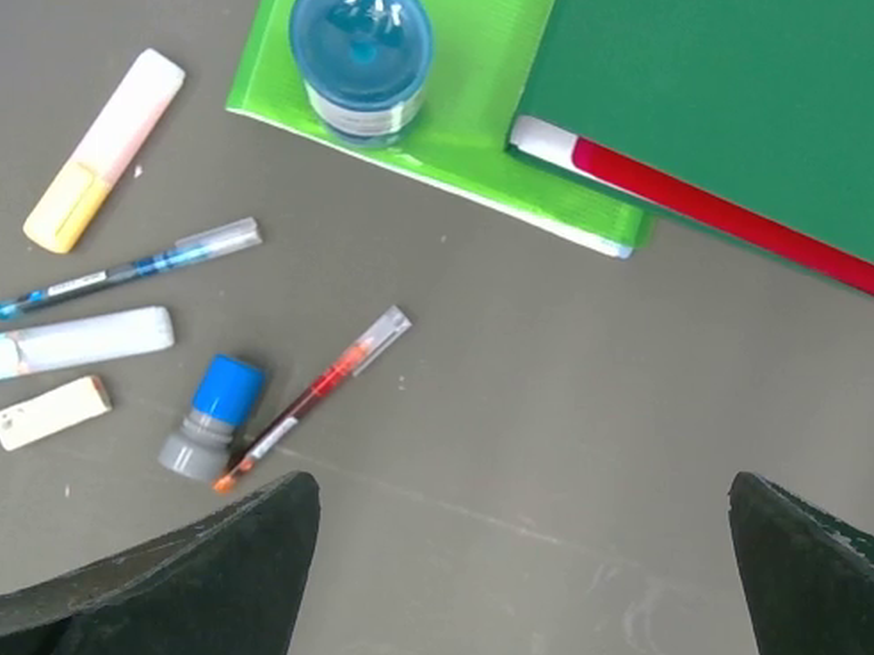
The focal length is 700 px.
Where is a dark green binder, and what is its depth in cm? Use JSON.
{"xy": [873, 105], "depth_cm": 35.0}
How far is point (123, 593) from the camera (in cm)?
8.2
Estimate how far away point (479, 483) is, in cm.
40.9
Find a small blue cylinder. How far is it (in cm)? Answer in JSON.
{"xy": [358, 24], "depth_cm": 31.7}
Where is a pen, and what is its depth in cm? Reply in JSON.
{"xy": [216, 242], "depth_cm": 37.6}
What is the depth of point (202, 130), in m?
0.379
